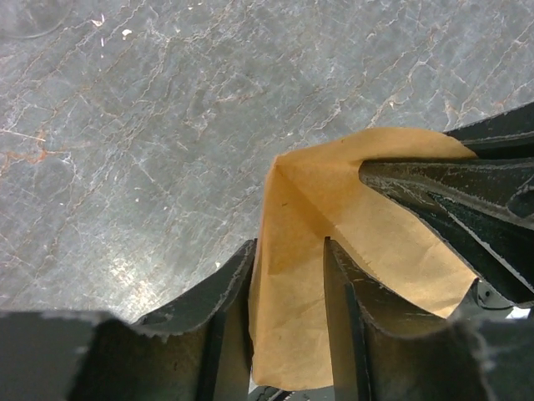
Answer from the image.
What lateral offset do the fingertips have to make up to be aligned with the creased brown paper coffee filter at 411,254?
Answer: 0.054 m to the right
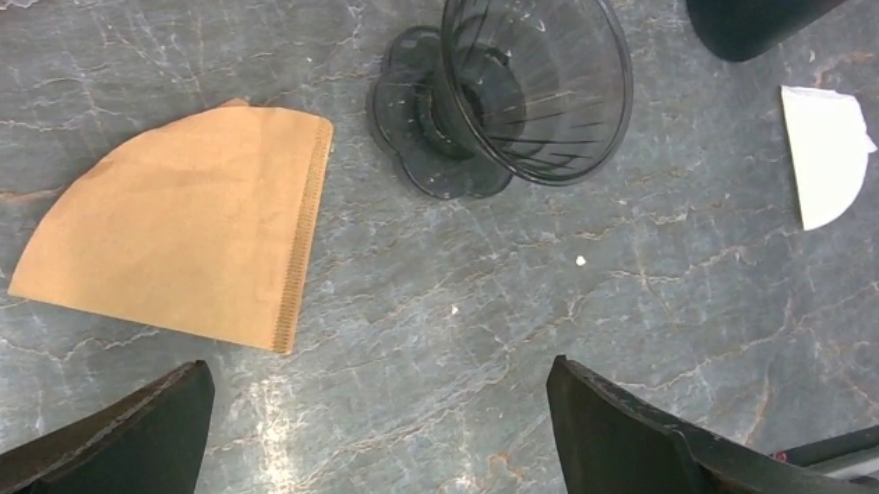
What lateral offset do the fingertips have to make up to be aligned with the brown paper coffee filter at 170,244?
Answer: 0.091 m to the left
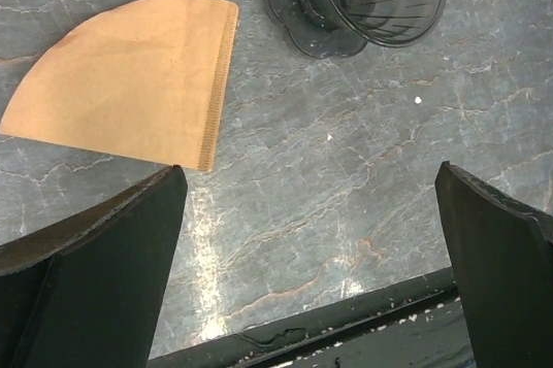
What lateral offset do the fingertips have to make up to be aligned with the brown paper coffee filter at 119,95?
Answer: 0.115 m to the left
